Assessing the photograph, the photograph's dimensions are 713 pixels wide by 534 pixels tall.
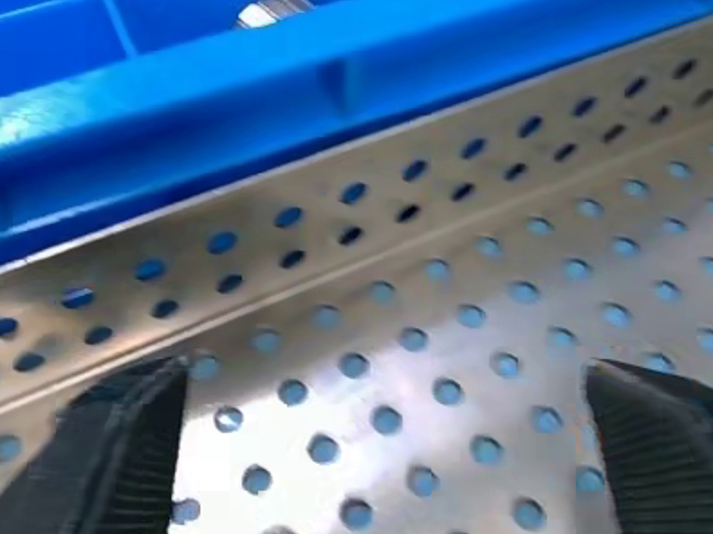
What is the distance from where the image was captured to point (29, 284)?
0.12m

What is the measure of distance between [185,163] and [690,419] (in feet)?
0.32

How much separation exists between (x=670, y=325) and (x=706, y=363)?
0.038 feet

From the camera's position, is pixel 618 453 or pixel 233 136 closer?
pixel 618 453

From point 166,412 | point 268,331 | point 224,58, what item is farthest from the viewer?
point 268,331

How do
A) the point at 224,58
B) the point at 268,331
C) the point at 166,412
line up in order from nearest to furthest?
the point at 166,412 < the point at 224,58 < the point at 268,331

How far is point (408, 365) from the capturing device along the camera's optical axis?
0.16m

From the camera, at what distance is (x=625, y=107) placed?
183mm

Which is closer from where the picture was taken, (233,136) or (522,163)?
(233,136)

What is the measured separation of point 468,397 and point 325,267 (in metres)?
0.04

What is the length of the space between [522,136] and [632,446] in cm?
9.7

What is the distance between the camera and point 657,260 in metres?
0.18

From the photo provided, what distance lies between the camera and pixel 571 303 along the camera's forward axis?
172mm

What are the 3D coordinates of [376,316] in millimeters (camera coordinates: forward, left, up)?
(167, -4, -12)

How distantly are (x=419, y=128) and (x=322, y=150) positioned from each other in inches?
0.80

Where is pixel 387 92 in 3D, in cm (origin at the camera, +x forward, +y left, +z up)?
(14.7, -0.6, 3.5)

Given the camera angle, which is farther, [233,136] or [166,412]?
[233,136]

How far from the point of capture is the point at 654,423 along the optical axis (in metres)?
0.09

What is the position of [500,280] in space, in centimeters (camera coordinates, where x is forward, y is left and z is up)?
(17.5, -3.5, -0.4)

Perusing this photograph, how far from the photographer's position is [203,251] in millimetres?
144

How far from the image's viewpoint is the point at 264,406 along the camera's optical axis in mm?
152

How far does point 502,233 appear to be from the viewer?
0.18 metres

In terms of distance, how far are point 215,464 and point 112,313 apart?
0.04 meters
